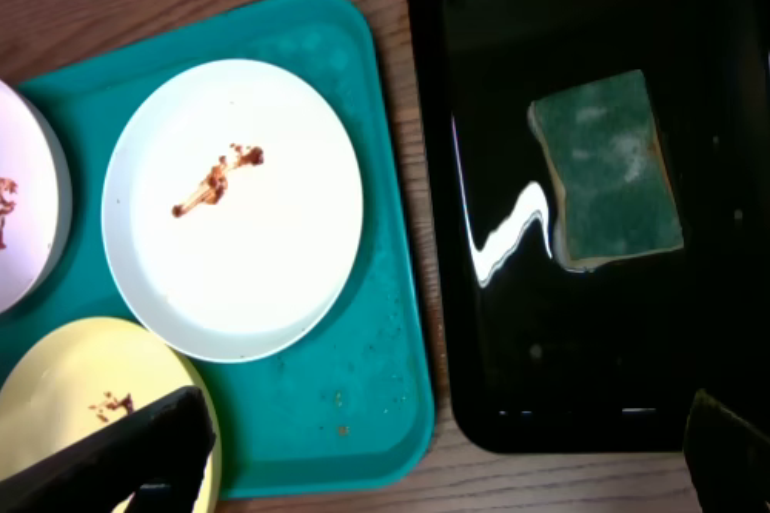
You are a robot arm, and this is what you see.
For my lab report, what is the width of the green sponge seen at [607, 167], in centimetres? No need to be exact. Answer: Approximately 6 centimeters
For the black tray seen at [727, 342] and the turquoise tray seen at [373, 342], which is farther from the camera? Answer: The turquoise tray
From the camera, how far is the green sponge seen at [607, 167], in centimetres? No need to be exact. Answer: Approximately 27 centimeters
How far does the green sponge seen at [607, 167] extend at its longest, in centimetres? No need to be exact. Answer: Approximately 10 centimeters
